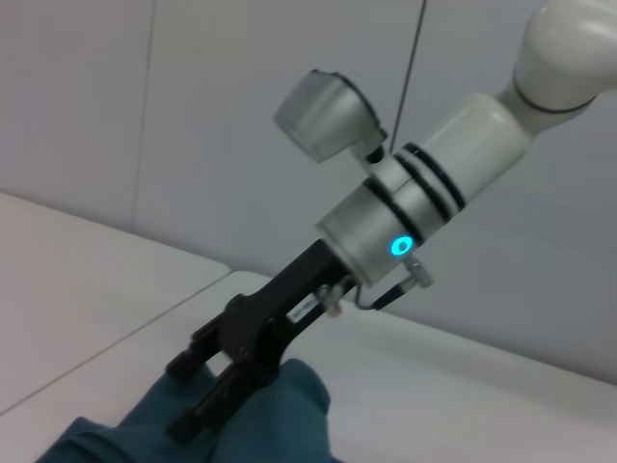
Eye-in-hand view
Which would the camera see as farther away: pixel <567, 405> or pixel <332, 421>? Pixel <567, 405> is deeper.
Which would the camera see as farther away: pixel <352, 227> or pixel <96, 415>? Pixel <96, 415> is deeper.
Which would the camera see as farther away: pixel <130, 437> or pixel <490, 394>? Pixel <490, 394> is deeper.
